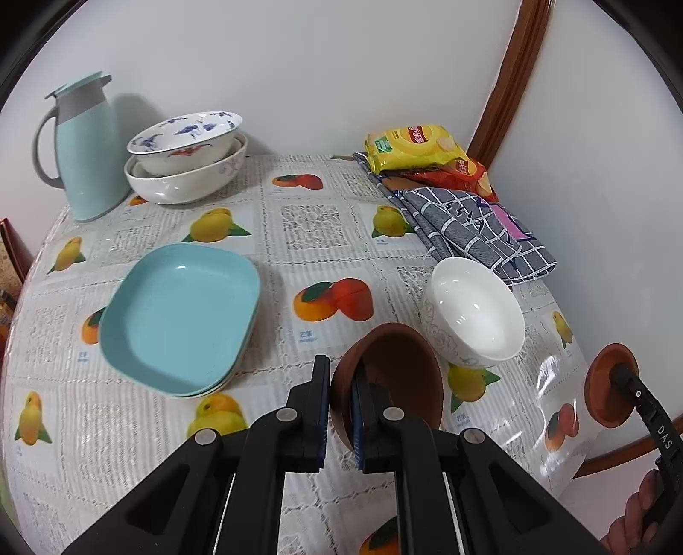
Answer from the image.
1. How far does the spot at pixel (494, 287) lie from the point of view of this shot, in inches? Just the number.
10.3
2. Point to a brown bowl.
(397, 367)
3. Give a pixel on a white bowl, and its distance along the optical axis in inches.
(474, 316), 11.0 inches
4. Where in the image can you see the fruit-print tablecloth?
(307, 222)
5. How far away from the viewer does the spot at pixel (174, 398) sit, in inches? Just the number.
7.0
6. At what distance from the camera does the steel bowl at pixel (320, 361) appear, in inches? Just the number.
Can't see any steel bowl.
